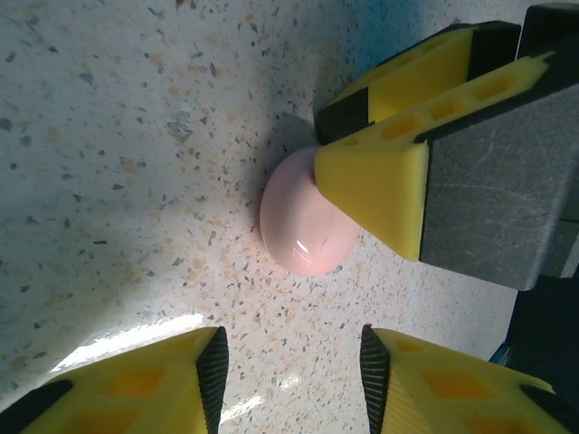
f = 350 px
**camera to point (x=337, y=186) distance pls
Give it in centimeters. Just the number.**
10.8

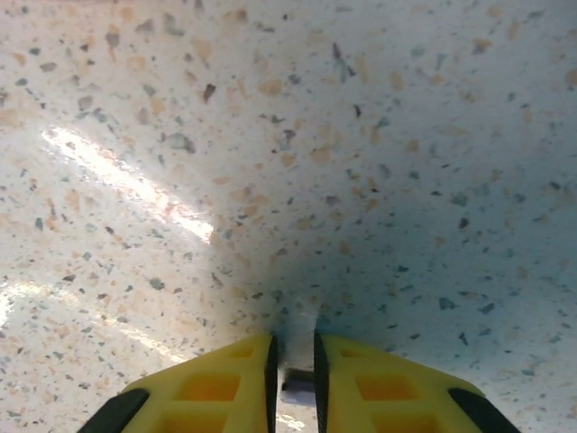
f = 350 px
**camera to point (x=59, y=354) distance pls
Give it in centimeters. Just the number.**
10.0

